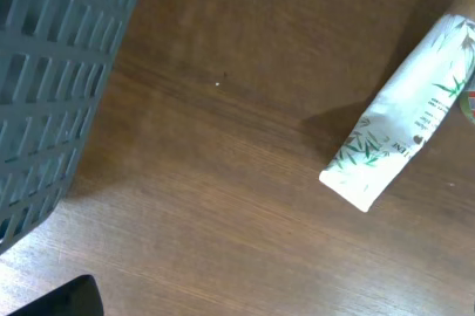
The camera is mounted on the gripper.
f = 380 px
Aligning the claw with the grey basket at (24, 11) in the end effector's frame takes 12.5 centimeters to the left and 5.7 centimeters up.
